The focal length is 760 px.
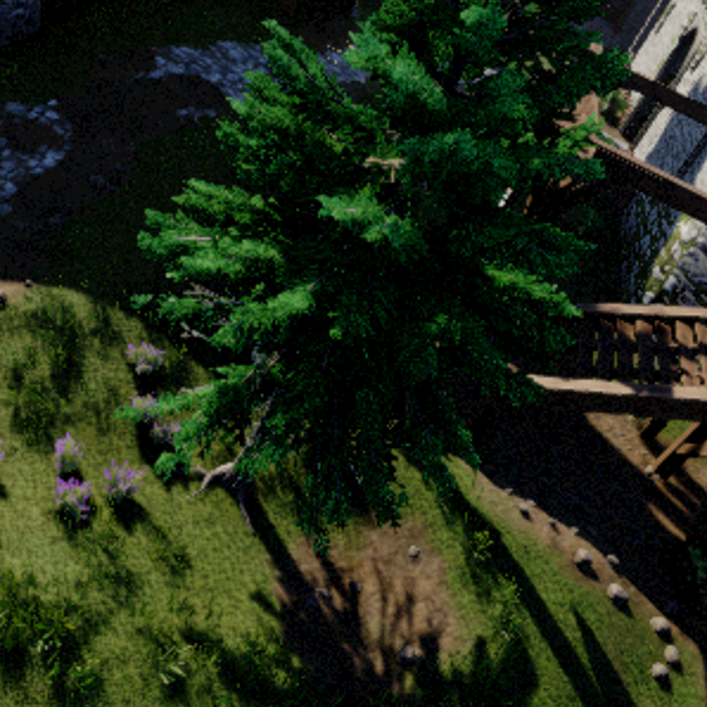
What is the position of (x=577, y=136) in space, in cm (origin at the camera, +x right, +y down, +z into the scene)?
(257, -253, 866)

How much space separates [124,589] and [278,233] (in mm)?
5470

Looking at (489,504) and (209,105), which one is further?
(209,105)

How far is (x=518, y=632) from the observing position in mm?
12567

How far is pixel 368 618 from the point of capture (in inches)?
485

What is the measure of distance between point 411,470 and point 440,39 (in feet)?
26.6

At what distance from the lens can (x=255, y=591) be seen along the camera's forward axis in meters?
12.0

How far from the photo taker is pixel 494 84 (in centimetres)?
641

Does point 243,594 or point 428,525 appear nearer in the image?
point 243,594

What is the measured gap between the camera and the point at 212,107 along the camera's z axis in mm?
18533

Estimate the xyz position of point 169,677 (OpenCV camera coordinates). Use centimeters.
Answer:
(-240, 413, 1014)

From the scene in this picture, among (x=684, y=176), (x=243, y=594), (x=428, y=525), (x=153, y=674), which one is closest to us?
(x=153, y=674)

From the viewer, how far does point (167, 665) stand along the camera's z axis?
400 inches

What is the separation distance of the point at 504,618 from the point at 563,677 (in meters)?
1.19

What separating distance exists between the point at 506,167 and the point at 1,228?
12.0 metres

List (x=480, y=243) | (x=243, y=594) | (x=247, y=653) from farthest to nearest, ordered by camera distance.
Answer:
1. (x=243, y=594)
2. (x=247, y=653)
3. (x=480, y=243)

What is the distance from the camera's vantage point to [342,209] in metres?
6.88

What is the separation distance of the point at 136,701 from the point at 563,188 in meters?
8.86

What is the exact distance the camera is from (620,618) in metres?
13.8

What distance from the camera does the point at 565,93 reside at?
7604 mm

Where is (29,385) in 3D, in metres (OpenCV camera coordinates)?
(-5.62, 0.51, 13.00)

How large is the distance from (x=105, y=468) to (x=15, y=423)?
1.88 m
